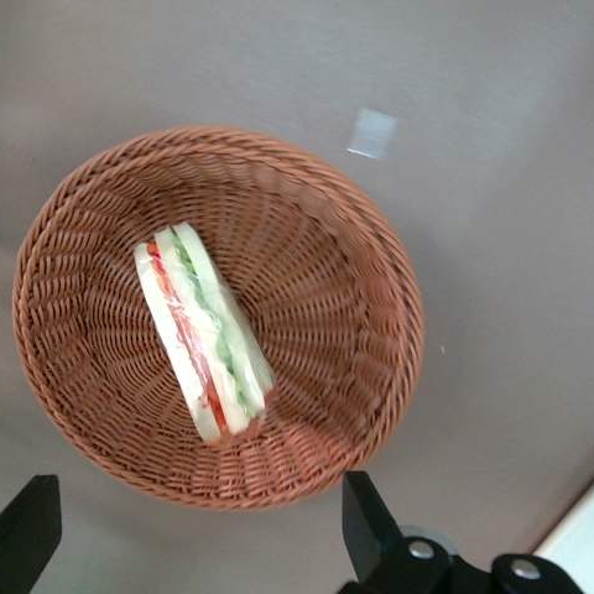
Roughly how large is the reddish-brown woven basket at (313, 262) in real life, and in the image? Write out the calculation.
Real size ≈ 28.8 cm
Edges: (33, 226), (402, 410)
Size in pixels = √((402 − 33)² + (410 − 226)²) = 412 px
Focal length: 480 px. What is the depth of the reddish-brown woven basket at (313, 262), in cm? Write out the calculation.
Depth = focal length × real size ÷ size in pixels = 480 × 28.8 ÷ 412 = 33.6 cm
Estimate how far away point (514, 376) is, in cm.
38.4
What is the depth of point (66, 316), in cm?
38.0
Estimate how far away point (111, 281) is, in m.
0.380
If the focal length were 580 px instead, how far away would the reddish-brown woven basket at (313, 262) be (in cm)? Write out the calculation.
Depth = focal length × real size ÷ size in pixels = 580 × 28.8 ÷ 412 = 40.5 cm
